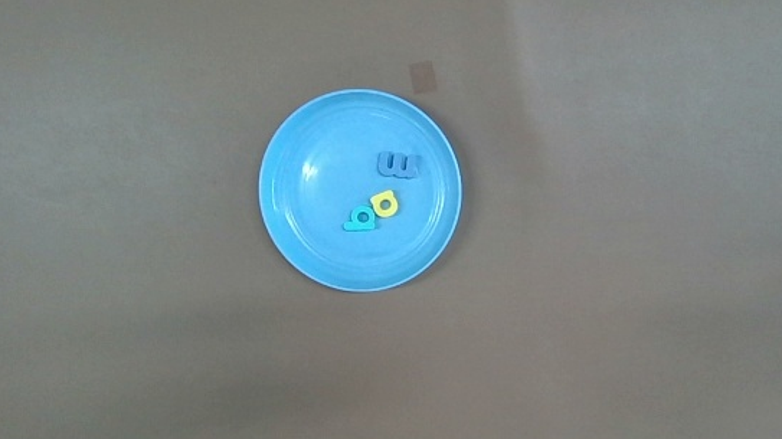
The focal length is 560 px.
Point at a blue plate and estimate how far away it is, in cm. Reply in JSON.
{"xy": [326, 173], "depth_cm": 56.1}
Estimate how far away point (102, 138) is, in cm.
55.8
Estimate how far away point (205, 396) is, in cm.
59.3
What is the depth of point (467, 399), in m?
0.599
